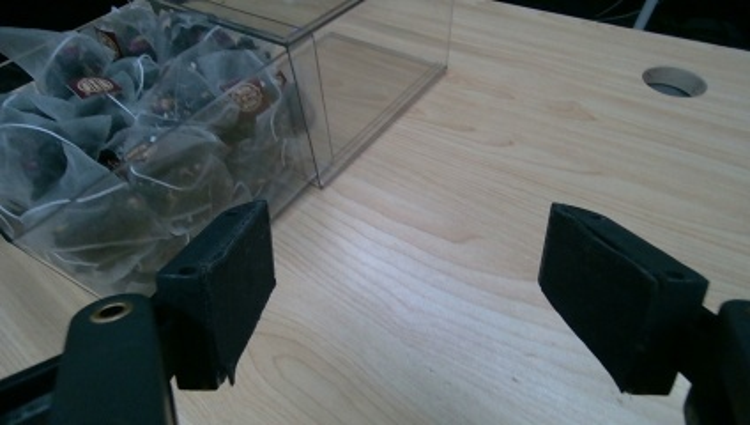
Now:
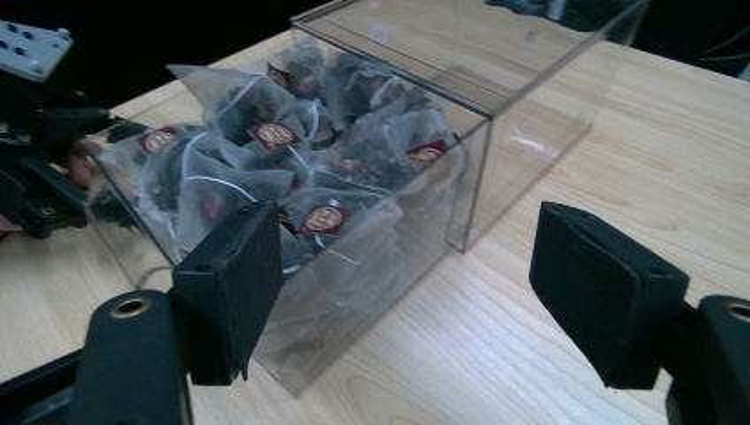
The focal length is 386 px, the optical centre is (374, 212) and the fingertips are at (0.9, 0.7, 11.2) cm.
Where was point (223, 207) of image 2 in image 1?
[42, 155]
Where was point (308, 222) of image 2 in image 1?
[126, 157]
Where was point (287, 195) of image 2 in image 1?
[109, 138]
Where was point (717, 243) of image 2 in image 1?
[544, 151]
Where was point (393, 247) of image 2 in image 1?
[227, 177]
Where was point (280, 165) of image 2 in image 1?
[100, 112]
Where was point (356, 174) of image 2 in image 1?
[171, 111]
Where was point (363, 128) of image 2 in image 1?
[171, 68]
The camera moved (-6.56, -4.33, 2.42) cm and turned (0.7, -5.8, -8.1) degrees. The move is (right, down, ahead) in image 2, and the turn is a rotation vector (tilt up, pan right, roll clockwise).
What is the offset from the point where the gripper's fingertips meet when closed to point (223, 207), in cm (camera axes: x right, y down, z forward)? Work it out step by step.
Match in image 1: (42, 155)
Lens distortion: small
With the camera's turn undone = (42, 155) rotated by (-0.7, 5.8, 8.1) degrees = (115, 124)
Parallax in x = 115 − 223 = -108 px
Pixels from centre = 115 − 374 = -259 px
Depth = (focal length × move right − pixels from centre × move ahead) / parallax = (386 × (-6.56) − (-259) × 2.42) / (-108) = (-2532.16 − (-626.78)) / (-108) = -1905.38 / (-108) = 17.6 cm
Right of the camera = (x − centre x) × depth / focal length = (223 − 374) × 17.6 / 386 = -6.9 cm
Down from the camera = (y − centre y) × depth / focal length = (207 − 212) × 17.6 / 386 = -0.2 cm
Offset = (right, down, depth) − fingertips = (-6.9, -0.2, 17.6) − (0.9, 0.7, 11.2) = (-7.8, -0.9, 6.4) cm
Is that point where the fingertips would close? no
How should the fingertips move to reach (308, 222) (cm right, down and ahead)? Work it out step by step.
Match in image 1: (126, 157)
Lens distortion: small
With the camera's turn undone = (126, 157) rotated by (-0.7, 5.8, 8.1) degrees = (187, 135)
Parallax in x = 187 − 308 = -121 px
Pixels from centre = 187 − 374 = -187 px
Depth = (focal length × move right − pixels from centre × move ahead) / parallax = (386 × (-6.56) − (-187) × 2.42) / (-121) = (-2532.16 − (-452.54)) / (-121) = -2079.62 / (-121) = 17.2 cm
Right of the camera = (x − centre x) × depth / focal length = (308 − 374) × 17.2 / 386 = -2.9 cm
Down from the camera = (y − centre y) × depth / focal length = (222 − 212) × 17.2 / 386 = 0.4 cm
Offset = (right, down, depth) − fingertips = (-2.9, 0.4, 17.2) − (0.9, 0.7, 11.2) = (-3.8, -0.3, 6.0) cm
Is that point where the fingertips would close? no
